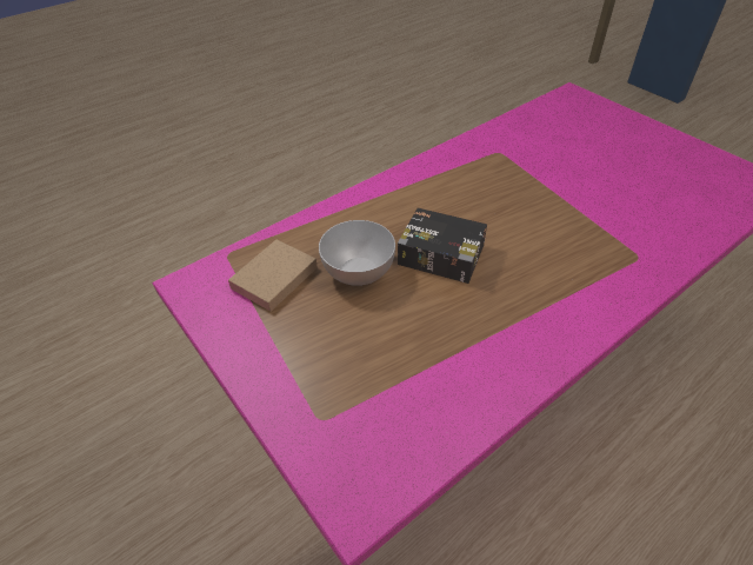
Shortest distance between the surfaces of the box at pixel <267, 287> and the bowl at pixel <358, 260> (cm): 1.8
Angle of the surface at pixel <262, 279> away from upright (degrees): 90
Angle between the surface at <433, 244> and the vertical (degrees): 89
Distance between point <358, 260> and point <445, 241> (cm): 15.6
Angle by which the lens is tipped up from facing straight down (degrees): 43
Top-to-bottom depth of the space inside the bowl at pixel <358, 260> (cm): 6.0
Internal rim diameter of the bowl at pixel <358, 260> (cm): 12.3
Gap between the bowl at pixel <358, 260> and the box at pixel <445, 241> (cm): 0.6
